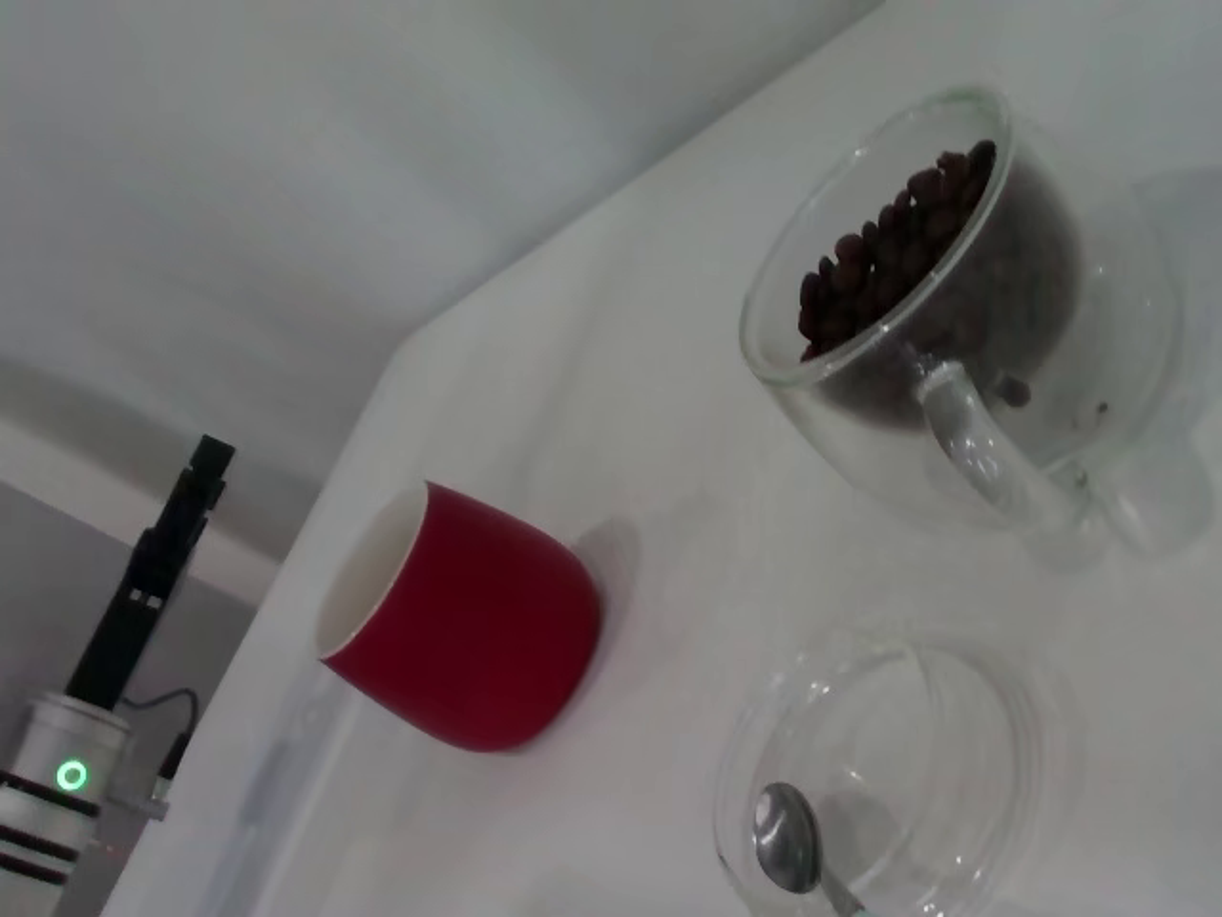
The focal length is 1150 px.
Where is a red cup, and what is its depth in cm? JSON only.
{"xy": [461, 616], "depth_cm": 42.1}
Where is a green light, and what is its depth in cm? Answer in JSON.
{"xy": [73, 774], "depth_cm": 61.2}
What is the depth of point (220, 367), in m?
1.263
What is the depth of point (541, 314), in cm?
74.0
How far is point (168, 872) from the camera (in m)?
0.770
